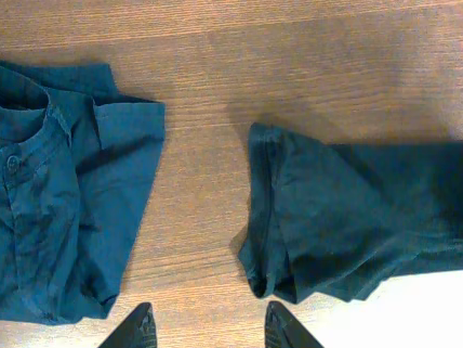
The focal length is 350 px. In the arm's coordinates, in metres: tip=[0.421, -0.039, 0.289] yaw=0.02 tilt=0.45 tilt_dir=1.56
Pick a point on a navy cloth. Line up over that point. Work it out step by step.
Navy cloth: at (13, 150)
Where the gripper would land: (208, 223)
Error right in the picture: about -0.183 m
Error up in the picture: about 0.073 m
Picture right, in the arm's axes = (cos(yaw), sin(yaw)) = (cos(0.02), sin(0.02)) = (1.000, 0.020)
Picture up, in the arm's axes = (-sin(yaw), cos(yaw)) = (-0.020, 1.000)
Move = error right * picture right + error up * picture up = -0.183 * (1.000, 0.020) + 0.073 * (-0.020, 1.000) = (-0.184, 0.069) m
New position = tip + move = (0.421, -0.039) + (-0.184, 0.069) = (0.237, 0.030) m
Length of the move = sqrt((-0.184)^2 + 0.069^2) = 0.197 m
Lined up already (within 0.02 m)? 0.197 >= 0.02, so no
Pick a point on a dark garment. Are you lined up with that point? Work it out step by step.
Dark garment: at (369, 213)
Where the gripper would land: (208, 223)
Error right in the picture: about 0.170 m
Error up in the picture: about 0.014 m
Picture right, in the arm's axes = (cos(yaw), sin(yaw)) = (cos(0.02), sin(0.02)) = (1.000, 0.020)
Picture up, in the arm's axes = (-sin(yaw), cos(yaw)) = (-0.020, 1.000)
Move = error right * picture right + error up * picture up = 0.170 * (1.000, 0.020) + 0.014 * (-0.020, 1.000) = (0.170, 0.017) m
New position = tip + move = (0.421, -0.039) + (0.170, 0.017) = (0.591, -0.022) m
Length of the move = sqrt(0.170^2 + 0.017^2) = 0.171 m
Lined up (within 0.02 m)? 0.171 >= 0.02, so no
